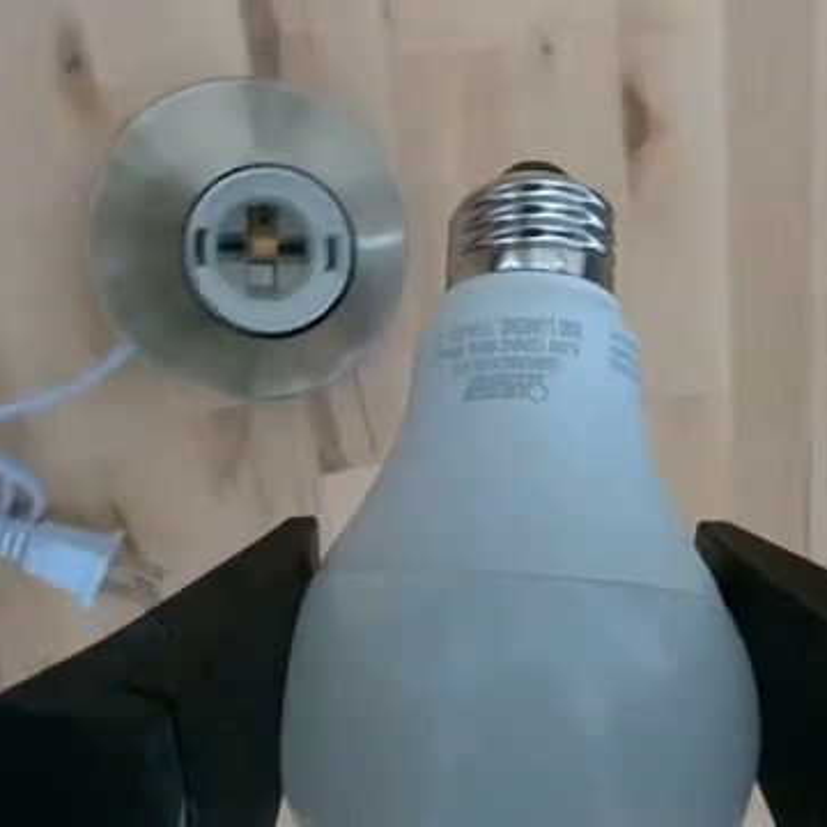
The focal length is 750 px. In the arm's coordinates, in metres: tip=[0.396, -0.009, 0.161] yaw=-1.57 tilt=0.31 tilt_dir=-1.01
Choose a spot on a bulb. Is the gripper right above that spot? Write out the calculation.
Bulb: pixel (522, 688)
Where the gripper would land: (519, 545)
Gap right in the image: about -0.013 m
Gap up in the image: about 0.000 m
Image right, in the arm's axes = (cos(yaw), sin(yaw)) = (cos(-1.57), sin(-1.57)) = (0.001, -1.000)
Image up, in the arm's axes = (-sin(yaw), cos(yaw)) = (1.000, 0.001)
Move = gap right * image right + gap up * image up = -0.013 * (0.001, -1.000) + 0.000 * (1.000, 0.001) = (0.000, 0.013) m
New position = tip + move = (0.396, -0.009) + (0.000, 0.013) = (0.396, 0.004) m
Length of the move = sqrt(0.000^2 + 0.013^2) = 0.013 m
Lined up (within 0.02 m)? 0.013 < 0.02, so yes
